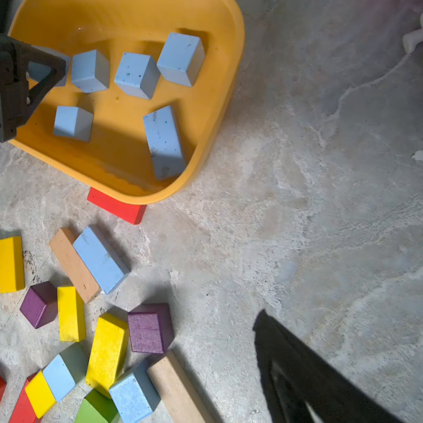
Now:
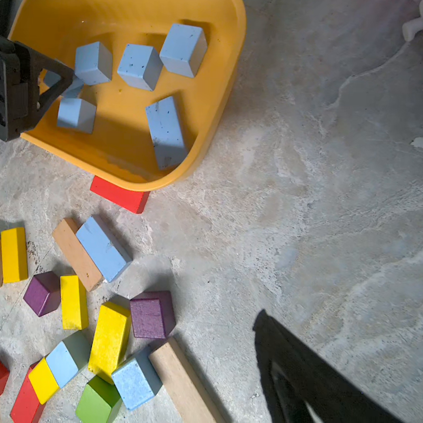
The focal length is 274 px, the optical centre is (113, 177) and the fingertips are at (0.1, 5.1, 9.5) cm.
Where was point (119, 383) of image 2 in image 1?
[116, 398]
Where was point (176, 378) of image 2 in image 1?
[175, 393]
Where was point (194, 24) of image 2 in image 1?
[192, 33]
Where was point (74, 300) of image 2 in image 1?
[71, 311]
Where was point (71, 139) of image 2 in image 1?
[68, 147]
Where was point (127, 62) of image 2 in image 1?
[124, 71]
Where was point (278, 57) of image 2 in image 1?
[277, 67]
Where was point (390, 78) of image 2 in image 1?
[390, 90]
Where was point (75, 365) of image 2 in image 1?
[72, 378]
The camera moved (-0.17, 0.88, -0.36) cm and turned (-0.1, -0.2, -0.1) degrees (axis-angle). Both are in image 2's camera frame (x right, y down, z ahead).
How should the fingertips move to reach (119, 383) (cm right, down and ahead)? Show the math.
Match in image 1: (116, 398)
Lens distortion: small
Corrected for the turn = (116, 398) rotated by (0.1, 0.2, 0.1) degrees = (117, 397)
Disparity in y = 397 - 383 = 14 px
Pixels from centre = 397 - 177 = 220 px
Depth = (focal length * move down - pixels from centre * move ahead) / disparity = (274 * 0.88 - 220 * (-0.36)) / 14 = (241.12 - (-79.2)) / 14 = 320.32 / 14 = 22.9 cm
Right of the camera: about 0.5 cm
Down from the camera: about 16.1 cm
Offset = (right, down, depth) - fingertips = (0.5, 16.1, 22.9) - (0.1, 5.1, 9.5) = (0.4, 11.0, 13.4) cm
Between the fingers? no
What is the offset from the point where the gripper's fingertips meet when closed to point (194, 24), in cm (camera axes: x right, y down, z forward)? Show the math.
Match in image 1: (192, 33)
Lens distortion: small
Corrected for the turn = (192, 33) rotated by (0.1, 0.2, 0.1) degrees = (193, 32)
Disparity in y = 32 - 24 = 8 px, too small to triangulate
Depth by eye: about 25.7 cm
Right of the camera: about 7.6 cm
Down from the camera: about -13.4 cm
Offset = (right, down, depth) - fingertips = (7.6, -13.4, 25.7) - (0.1, 5.1, 9.5) = (7.5, -18.5, 16.2) cm
Between the fingers? no
